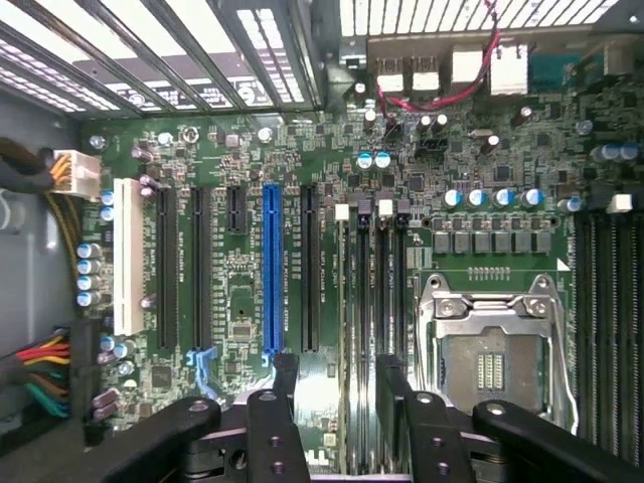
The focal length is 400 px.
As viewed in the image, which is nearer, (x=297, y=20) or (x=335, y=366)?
(x=297, y=20)

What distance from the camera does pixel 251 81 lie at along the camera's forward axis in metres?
0.18

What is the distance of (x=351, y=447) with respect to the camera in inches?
8.48

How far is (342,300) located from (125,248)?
123 mm

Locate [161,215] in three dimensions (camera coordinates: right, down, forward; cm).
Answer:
(-8.9, -1.7, 22.1)

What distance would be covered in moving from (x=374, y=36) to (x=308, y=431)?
0.21 meters

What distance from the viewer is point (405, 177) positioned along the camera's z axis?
0.710 feet

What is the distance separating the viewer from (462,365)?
210 mm

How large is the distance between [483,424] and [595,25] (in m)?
0.18

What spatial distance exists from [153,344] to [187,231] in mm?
68

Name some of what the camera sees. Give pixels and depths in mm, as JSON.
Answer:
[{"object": "processor socket", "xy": [493, 357], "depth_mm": 209}]

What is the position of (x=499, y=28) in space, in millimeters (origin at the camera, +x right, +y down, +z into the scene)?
(80, -98, 176)

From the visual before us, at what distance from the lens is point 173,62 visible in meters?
0.17

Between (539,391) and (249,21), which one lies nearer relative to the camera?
(249,21)

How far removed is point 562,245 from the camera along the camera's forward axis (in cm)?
20.8

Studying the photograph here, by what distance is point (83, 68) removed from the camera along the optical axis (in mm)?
171

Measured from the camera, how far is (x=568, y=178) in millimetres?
209
